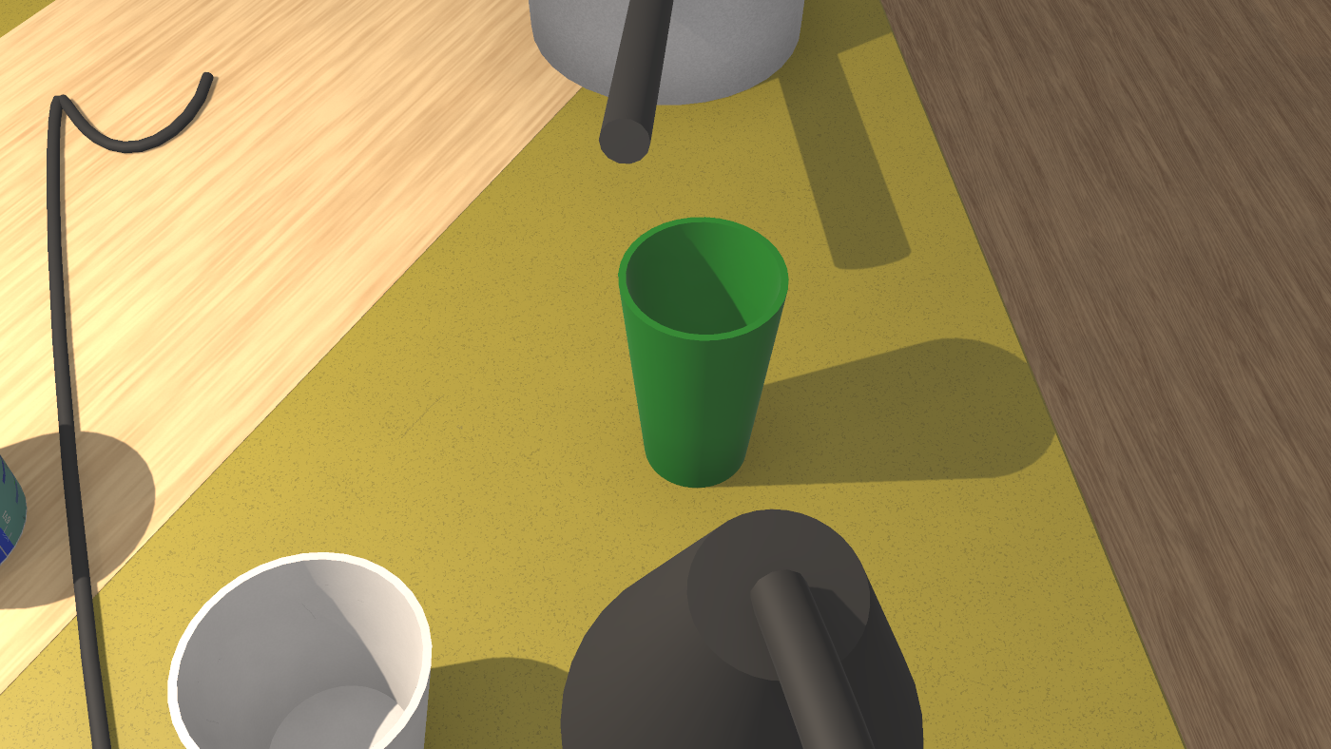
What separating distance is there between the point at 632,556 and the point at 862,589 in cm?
27.7

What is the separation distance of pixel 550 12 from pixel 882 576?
37.6 centimetres

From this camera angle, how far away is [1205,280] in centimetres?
194.2

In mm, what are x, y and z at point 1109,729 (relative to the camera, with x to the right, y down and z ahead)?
(173, 138, 506)

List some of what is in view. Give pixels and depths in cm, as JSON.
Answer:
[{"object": "cup", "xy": [693, 371], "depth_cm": 50.1}]

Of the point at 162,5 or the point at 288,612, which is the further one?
the point at 162,5

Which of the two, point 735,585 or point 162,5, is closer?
point 735,585

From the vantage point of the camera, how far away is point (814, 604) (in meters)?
0.275

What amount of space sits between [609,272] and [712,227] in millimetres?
142

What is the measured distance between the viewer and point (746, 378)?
0.515 meters

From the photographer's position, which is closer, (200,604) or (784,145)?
(200,604)

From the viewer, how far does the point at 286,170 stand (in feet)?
2.315

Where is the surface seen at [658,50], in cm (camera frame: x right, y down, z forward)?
(-0.3, -15.0, 60.1)

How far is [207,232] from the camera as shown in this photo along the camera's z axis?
67.5 centimetres

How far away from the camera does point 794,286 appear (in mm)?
655

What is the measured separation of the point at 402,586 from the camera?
0.456 metres

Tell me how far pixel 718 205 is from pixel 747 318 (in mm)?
158

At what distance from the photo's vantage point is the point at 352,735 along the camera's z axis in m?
0.497
